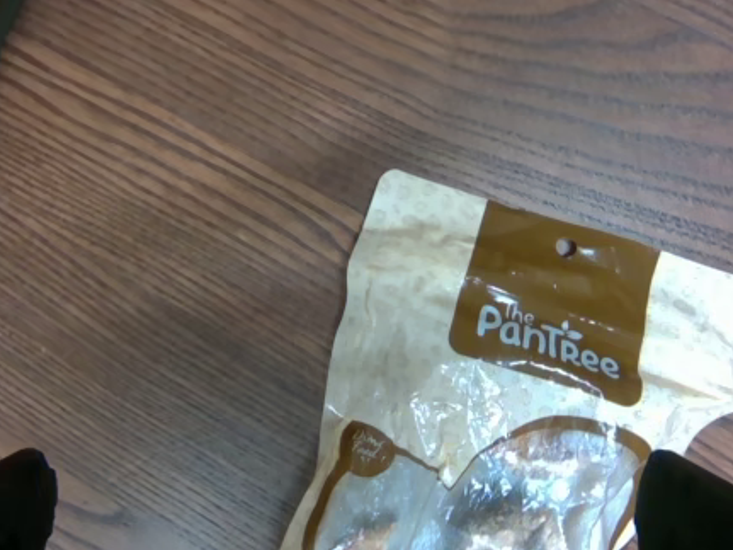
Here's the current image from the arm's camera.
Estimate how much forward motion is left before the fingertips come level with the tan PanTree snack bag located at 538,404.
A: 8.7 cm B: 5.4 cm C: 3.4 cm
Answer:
A
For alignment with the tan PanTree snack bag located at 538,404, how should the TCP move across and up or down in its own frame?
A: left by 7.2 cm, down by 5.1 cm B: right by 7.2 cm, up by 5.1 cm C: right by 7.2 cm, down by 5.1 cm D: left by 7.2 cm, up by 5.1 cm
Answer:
C
